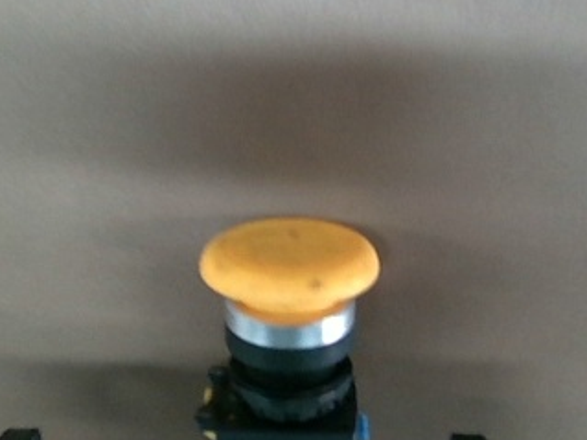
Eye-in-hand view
1. closest to cam between the button and the surface at (x=100, y=341)?
button
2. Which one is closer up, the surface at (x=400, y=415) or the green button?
Not in this picture
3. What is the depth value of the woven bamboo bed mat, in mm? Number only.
Not in the image
